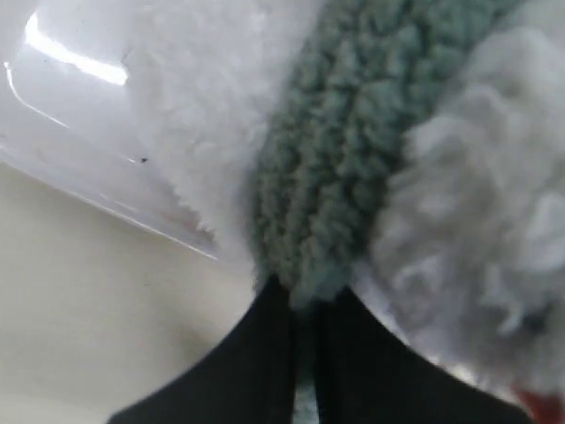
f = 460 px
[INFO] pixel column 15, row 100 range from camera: 16.0 centimetres.
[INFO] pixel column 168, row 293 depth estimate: 19.3 centimetres.
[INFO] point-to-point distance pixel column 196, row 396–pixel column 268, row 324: 2.6 centimetres.
